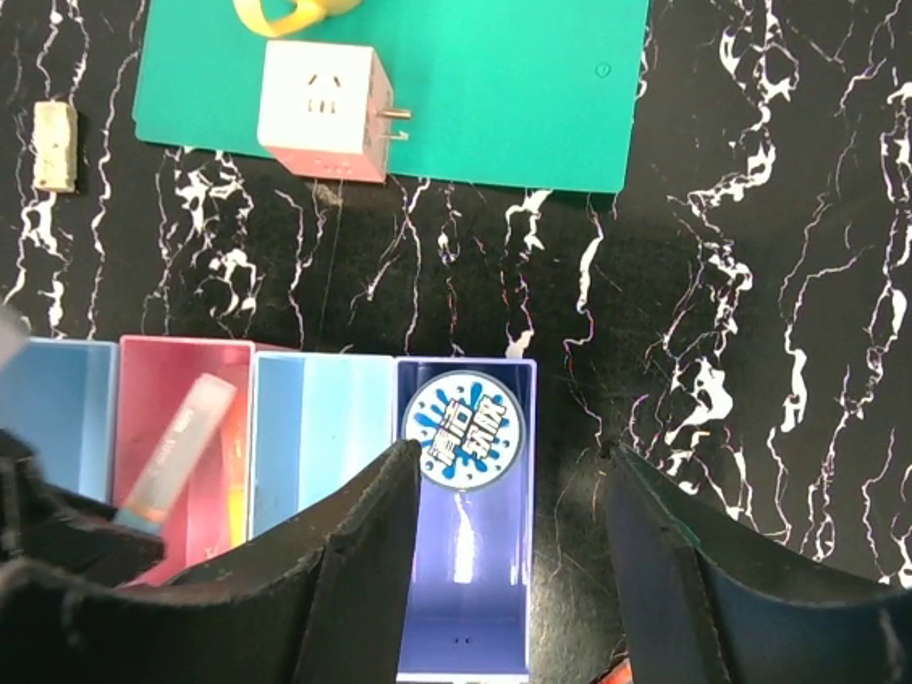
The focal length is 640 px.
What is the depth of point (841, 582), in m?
0.070
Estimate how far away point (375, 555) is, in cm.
10.4
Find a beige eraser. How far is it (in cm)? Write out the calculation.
Location: (54, 138)
Opposite edges: (54, 102), (54, 191)
Size in the image = 191 - 102 = 89 px
Physical size ~ 5.7 cm
Distance = focal length * physical size / size in the image = 640 * 5.7 / 89 = 41.0 cm
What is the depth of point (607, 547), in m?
0.400
